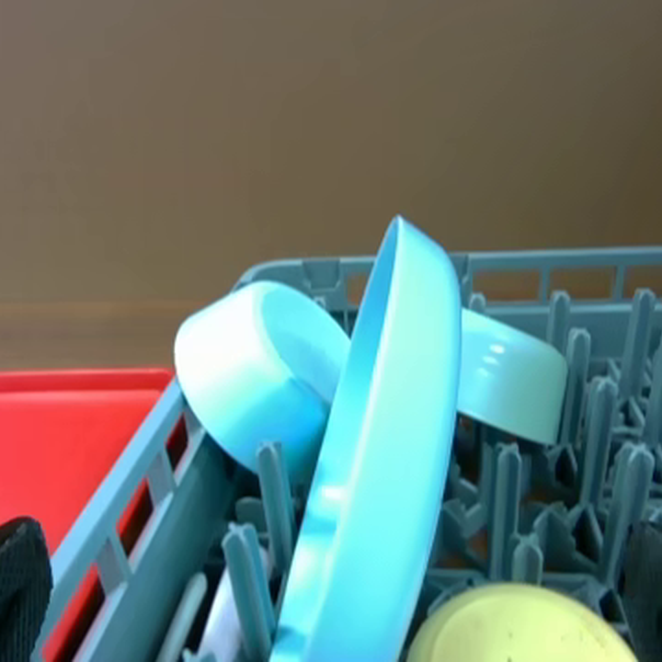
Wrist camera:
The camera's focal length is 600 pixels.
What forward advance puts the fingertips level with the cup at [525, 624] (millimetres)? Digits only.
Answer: 49
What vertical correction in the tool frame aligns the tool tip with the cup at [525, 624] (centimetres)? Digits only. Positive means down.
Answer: +7.7
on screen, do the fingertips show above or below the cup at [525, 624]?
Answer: above
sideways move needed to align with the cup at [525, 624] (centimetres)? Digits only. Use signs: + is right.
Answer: +5.5
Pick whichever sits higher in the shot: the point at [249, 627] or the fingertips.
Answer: the fingertips
